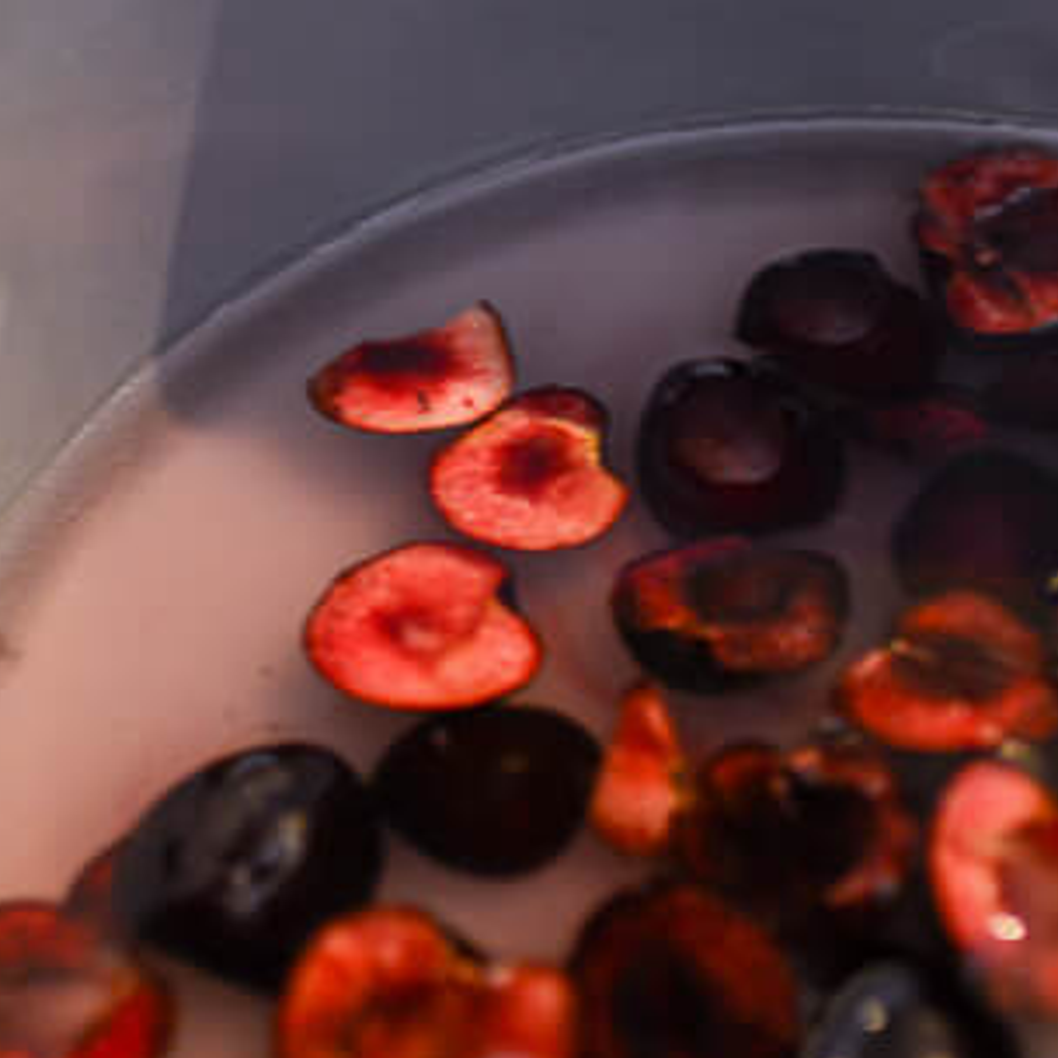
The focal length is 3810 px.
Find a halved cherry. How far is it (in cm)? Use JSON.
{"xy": [408, 1031], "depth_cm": 31.7}
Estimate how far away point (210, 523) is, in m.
0.361
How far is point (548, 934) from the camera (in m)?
0.329
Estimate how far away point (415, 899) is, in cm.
33.1
